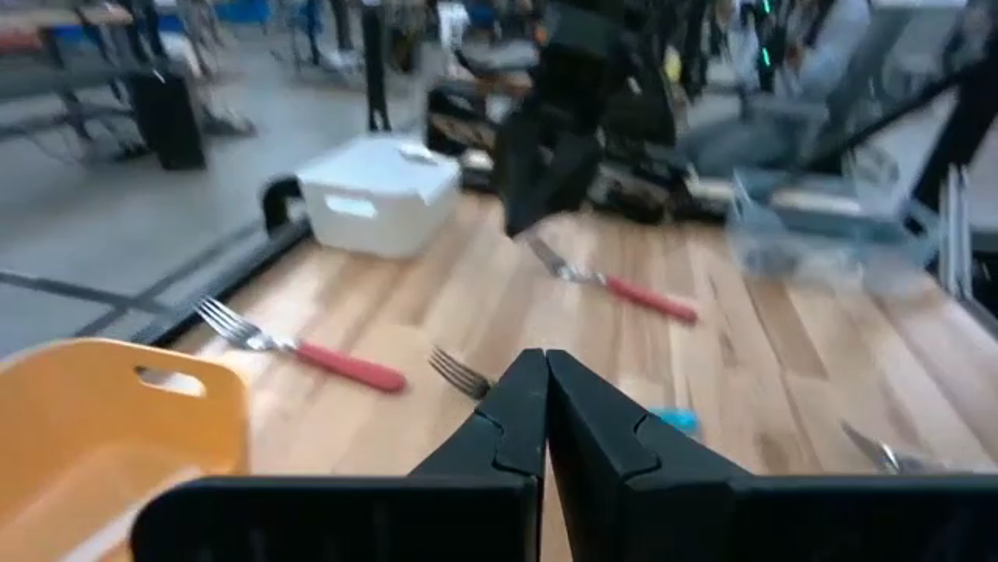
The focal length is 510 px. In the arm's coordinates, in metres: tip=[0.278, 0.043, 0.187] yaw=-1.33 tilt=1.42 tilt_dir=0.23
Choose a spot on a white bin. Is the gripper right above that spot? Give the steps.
White bin: at (382, 191)
Where the gripper would land: below the image
Error right in the image ≈ -0.126 m
Error up in the image ≈ 0.408 m
Image right, in the arm's axes = (cos(yaw), sin(yaw)) = (cos(-1.33), sin(-1.33)) = (0.238, -0.971)
Image up, in the arm's axes = (-sin(yaw), cos(yaw)) = (0.971, 0.238)
Move = error right × image right + error up × image up = -0.126 × (0.238, -0.971) + 0.408 × (0.971, 0.238) = (0.366, 0.219) m
Target = tip + move = (0.278, 0.043) + (0.366, 0.219) = (0.644, 0.262) m
Length of the move = √(0.366² + 0.219²) = 0.427 m
Lined up (within 0.02 m)? 0.427 ≥ 0.02, so no
